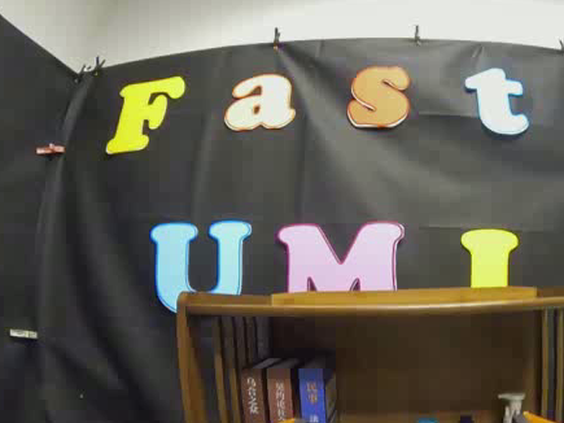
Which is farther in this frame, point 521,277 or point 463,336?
point 521,277

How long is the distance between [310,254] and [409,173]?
1.273 ft

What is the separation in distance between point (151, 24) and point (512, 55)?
196.0 centimetres

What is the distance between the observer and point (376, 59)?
136.4 cm

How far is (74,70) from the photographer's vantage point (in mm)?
1721

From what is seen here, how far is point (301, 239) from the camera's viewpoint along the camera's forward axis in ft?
3.851

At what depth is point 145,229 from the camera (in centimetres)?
130.3

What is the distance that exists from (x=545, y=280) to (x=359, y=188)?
1.990 ft

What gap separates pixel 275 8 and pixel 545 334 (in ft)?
6.772

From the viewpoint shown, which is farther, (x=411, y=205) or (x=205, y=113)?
(x=205, y=113)

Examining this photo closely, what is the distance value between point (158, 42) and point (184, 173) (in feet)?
4.084

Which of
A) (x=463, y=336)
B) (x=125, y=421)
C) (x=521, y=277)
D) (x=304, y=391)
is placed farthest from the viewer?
(x=125, y=421)

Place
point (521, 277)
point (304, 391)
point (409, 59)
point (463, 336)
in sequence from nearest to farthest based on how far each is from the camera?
point (304, 391), point (463, 336), point (521, 277), point (409, 59)

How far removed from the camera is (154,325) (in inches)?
47.08

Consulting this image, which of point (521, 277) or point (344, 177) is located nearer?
point (521, 277)

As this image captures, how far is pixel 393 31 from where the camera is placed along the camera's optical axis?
1475mm

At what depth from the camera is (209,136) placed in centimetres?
136.6

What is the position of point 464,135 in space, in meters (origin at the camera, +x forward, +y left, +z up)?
(1.183, -0.536, 0.275)

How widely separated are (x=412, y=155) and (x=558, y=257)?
0.547m

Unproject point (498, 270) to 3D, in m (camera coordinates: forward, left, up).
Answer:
(1.023, -0.576, -0.179)

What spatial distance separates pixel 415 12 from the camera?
1774 mm

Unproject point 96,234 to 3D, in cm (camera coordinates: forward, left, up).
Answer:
(133.5, 63.3, -6.9)

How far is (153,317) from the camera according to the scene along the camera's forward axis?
120.4cm
